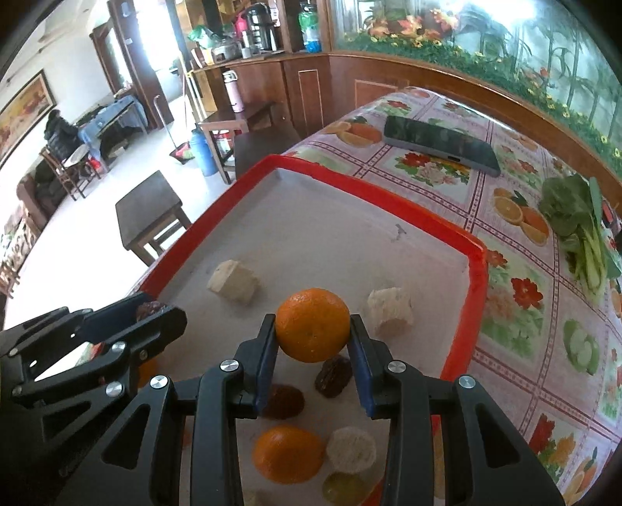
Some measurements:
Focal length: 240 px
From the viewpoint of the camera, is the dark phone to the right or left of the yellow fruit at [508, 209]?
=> Left.
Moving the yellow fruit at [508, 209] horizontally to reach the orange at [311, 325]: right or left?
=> Left.
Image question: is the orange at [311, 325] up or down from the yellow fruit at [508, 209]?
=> Down.
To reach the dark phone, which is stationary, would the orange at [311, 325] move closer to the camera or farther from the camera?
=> Farther.
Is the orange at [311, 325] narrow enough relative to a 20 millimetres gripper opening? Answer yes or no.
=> No.
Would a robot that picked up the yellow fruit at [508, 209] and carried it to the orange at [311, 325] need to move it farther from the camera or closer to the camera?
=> Closer.
